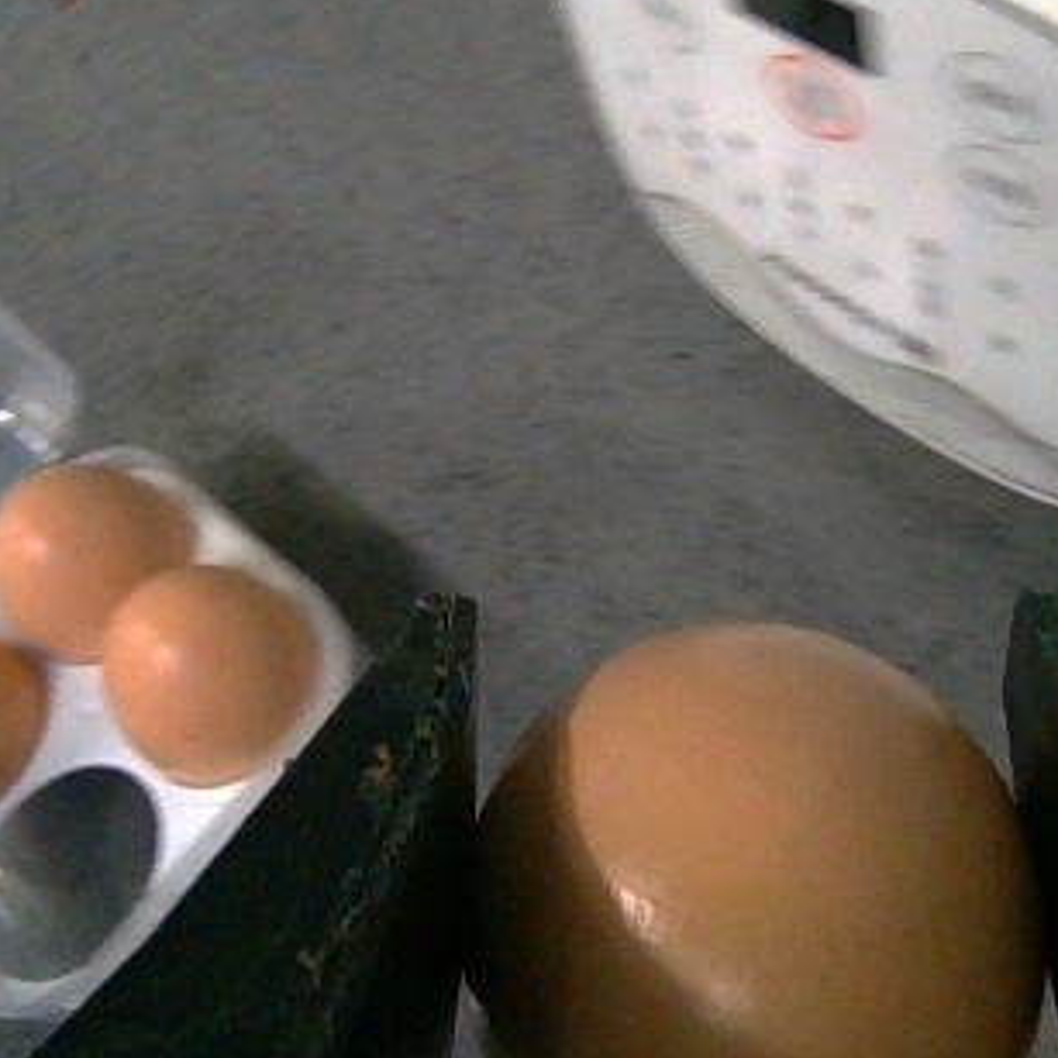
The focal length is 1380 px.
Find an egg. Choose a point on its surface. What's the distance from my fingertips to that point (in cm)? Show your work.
Where the fingertips would meet: pixel (710, 642), depth ≈ 10.0 cm
Egg: pixel (753, 890), depth ≈ 8.0 cm
Ahead = object depth - fingertip depth = 8.0 - 10.0 = -2.0 cm
Right of the fingertips ≈ 0.1 cm
Down from the fingertips ≈ 1.0 cm
Total distance = √(ahead² + right² + down²) = √((-2.0)² + 0.1² + 1.0²) = 2.2 cm
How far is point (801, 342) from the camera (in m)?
0.298
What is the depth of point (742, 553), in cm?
30.7
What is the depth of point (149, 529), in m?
0.299
